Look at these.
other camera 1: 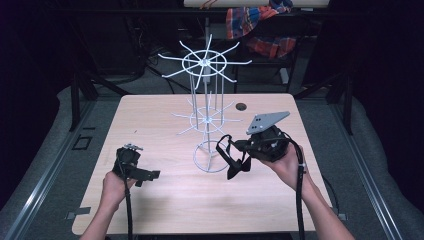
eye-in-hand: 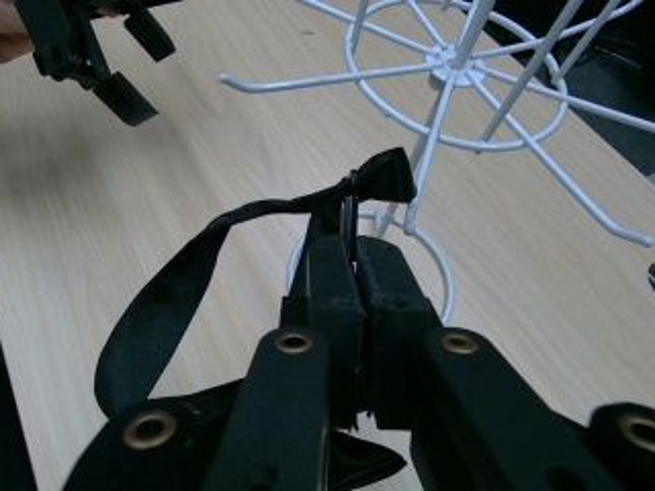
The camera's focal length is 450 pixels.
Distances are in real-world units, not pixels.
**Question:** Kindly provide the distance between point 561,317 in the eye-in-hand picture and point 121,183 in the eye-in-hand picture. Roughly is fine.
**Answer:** ~0.39 m

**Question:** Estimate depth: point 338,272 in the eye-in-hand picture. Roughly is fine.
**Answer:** ~0.09 m

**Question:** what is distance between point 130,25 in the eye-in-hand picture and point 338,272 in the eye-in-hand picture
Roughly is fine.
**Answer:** ~0.35 m

